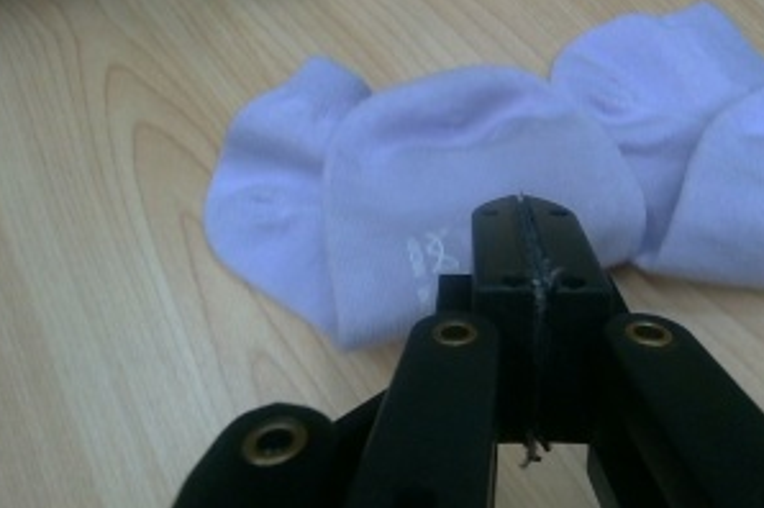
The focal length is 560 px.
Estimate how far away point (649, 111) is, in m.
0.178
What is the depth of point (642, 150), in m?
0.170
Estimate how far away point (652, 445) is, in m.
0.060
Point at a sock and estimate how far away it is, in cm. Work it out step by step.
Pixel: (262, 209)
Edge pixels: (265, 294), (297, 73)
Span in the image = sqrt((297 - 265)^2 + (294 - 73)^2) = 223 px
True span ≈ 6.9 cm
Distance = focal length * true span / span in the image = 560 * 6.9 / 223 = 17.3 cm
